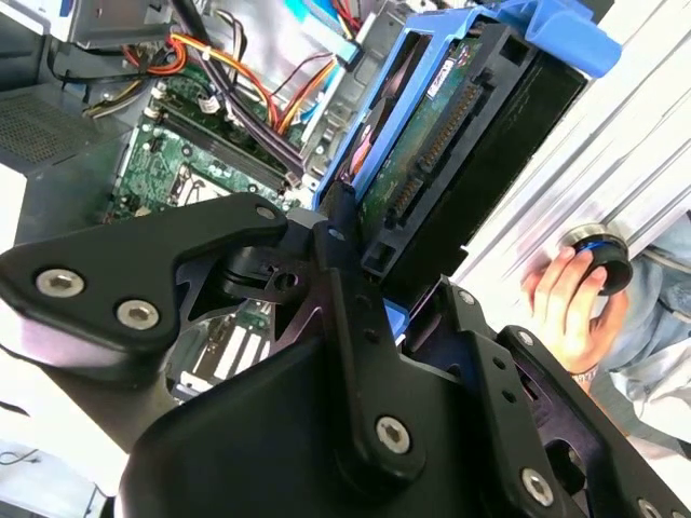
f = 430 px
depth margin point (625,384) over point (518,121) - 739 millimeters
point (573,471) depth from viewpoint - 95 millimeters
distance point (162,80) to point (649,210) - 503 millimeters
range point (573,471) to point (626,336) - 805 millimeters
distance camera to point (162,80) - 397 millimeters
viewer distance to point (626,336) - 754 millimeters
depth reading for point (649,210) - 439 millimeters
